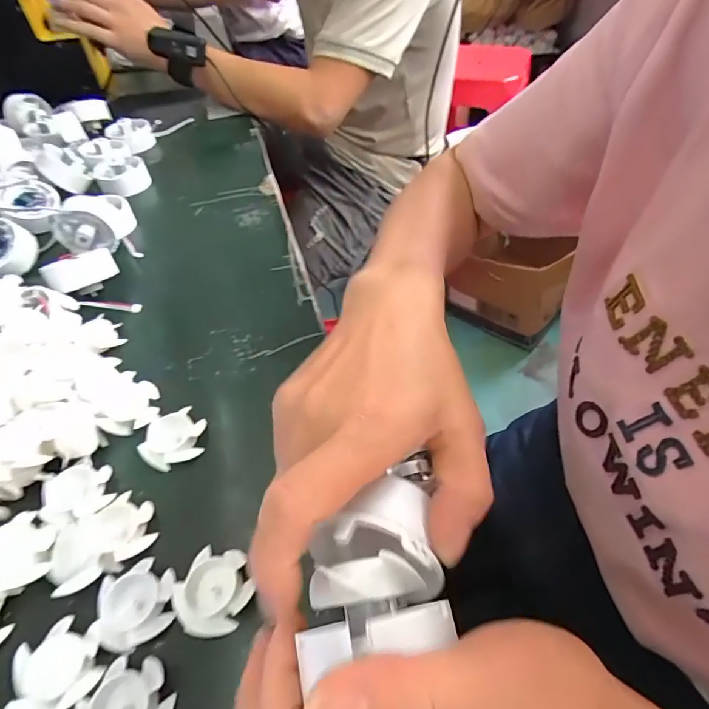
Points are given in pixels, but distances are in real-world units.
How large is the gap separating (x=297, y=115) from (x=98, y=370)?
456 mm

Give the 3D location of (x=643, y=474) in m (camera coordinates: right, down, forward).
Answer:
(0.150, 0.062, 0.238)

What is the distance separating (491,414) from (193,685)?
0.998 metres

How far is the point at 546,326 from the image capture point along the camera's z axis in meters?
1.212

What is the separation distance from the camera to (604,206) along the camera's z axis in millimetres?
256

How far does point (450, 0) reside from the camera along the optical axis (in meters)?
0.683

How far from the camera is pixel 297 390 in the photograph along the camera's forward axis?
0.616 feet

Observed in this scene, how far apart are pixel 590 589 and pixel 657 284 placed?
0.275 meters

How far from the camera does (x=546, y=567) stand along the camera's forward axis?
397 mm

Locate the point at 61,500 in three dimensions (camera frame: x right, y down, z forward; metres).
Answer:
(-0.179, 0.089, 0.281)

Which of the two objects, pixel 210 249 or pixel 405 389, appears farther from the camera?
pixel 210 249

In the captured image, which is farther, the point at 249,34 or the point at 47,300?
the point at 249,34

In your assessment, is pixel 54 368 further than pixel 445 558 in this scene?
Yes

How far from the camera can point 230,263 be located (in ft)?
1.445

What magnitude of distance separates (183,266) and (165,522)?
0.817 feet

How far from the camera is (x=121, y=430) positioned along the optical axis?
0.313 meters

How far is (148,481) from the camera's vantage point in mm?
296

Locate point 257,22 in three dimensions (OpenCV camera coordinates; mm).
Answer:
(-273, -931, 1289)

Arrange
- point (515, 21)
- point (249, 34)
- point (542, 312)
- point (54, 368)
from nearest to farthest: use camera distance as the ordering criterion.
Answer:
point (54, 368) → point (542, 312) → point (249, 34) → point (515, 21)

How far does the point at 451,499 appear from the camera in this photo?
0.170 meters

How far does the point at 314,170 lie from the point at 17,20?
1.533 ft

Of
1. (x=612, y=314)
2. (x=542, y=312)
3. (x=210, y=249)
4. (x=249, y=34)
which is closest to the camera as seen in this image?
(x=612, y=314)

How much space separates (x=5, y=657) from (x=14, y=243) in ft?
1.133
